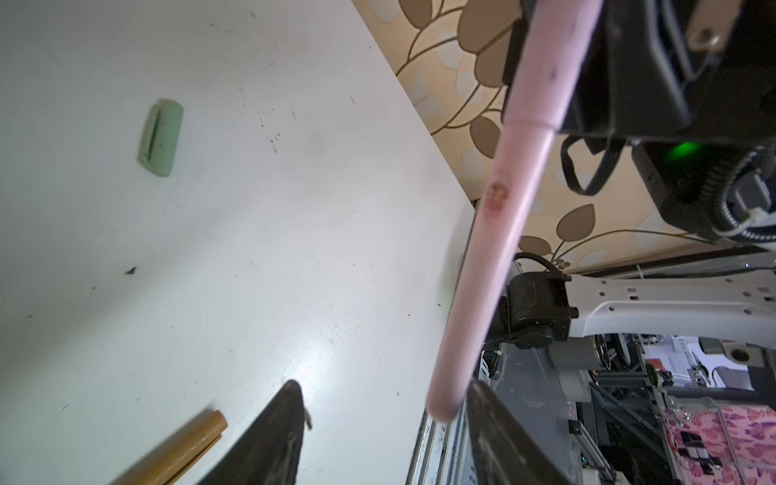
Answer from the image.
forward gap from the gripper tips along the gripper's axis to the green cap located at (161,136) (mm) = 146
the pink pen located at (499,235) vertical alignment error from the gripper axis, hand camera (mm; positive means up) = 59
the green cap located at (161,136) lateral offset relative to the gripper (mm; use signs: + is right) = -165
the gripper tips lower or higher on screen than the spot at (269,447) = higher
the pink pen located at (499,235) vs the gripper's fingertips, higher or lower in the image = higher
